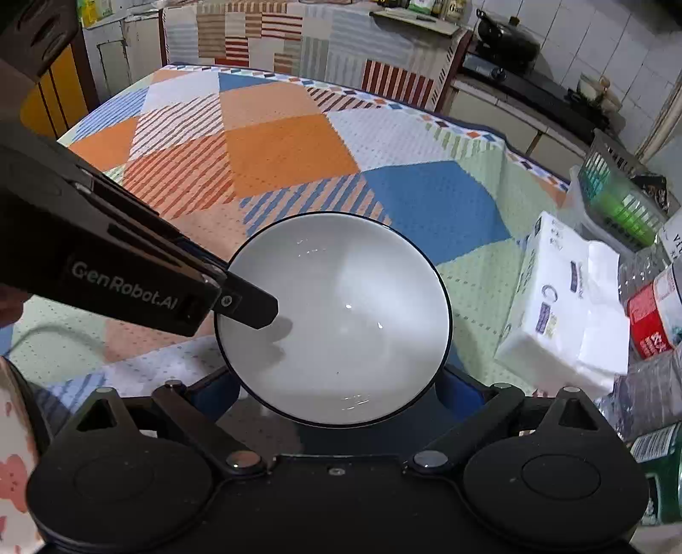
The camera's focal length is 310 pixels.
Operator: I want to know how far pixel (432,213) is from the camera.
1: 15.2 centimeters 2: 88.5 centimeters 3: 27.4 centimeters 4: 49.2 centimeters
Robot: 3
Operator: Depth of pixel (367,168) minus depth of pixel (575,382)?
1: 6.4 centimeters 2: 3.2 centimeters 3: 26.0 centimeters 4: 12.9 centimeters
Robot: 4
Operator: What's the camera's distance to pixel (482,258)?
1: 7.2 centimeters 2: 13.4 centimeters 3: 3.8 centimeters 4: 25.2 centimeters
Robot: 4
Operator: Is pixel (174,79) farther from the camera than pixel (437,163), or is it the other way around?
1: pixel (174,79) 2: pixel (437,163)
Robot: 1
Operator: how far is it pixel (359,148) to pixel (437,163)
1: 4.2 centimeters 2: 8.7 centimeters
Robot: 2
Operator: How far from the camera would you say pixel (359,148) is?
1: 15.6 centimeters 2: 123.9 centimeters 3: 31.2 centimeters 4: 62.2 centimeters
Robot: 3
